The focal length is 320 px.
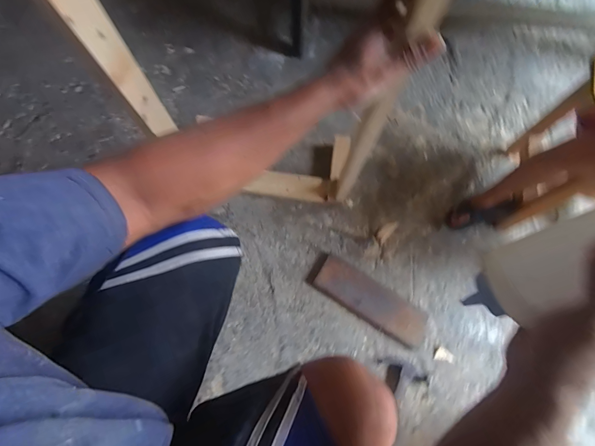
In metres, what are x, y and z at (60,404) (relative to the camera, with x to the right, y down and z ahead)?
(-0.171, 0.130, 0.228)

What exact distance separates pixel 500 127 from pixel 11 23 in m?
1.511

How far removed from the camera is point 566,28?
3.288 feet

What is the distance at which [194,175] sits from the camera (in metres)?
0.332

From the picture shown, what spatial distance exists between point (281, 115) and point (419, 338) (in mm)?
608

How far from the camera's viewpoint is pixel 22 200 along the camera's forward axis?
0.776 feet

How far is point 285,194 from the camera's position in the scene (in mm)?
800

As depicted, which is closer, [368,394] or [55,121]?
[368,394]

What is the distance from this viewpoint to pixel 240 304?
73.0cm

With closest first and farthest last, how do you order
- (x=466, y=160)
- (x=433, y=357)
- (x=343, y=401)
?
(x=343, y=401)
(x=433, y=357)
(x=466, y=160)

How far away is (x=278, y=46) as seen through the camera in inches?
40.13

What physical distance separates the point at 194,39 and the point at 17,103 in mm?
551

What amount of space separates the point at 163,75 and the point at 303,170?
500 mm

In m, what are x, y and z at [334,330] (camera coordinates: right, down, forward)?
(0.084, 0.241, 0.710)

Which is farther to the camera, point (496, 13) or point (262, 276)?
point (496, 13)

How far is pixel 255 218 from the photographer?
0.797 m

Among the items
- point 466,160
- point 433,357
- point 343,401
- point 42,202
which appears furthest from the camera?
point 466,160

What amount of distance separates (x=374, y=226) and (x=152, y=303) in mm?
571

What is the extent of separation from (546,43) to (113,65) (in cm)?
126.8

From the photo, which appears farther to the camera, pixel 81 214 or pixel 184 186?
pixel 184 186

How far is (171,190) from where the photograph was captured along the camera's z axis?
0.329 m

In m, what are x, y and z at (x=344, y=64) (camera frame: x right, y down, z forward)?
(0.049, -0.164, 0.327)

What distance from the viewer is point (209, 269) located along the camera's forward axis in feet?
1.292
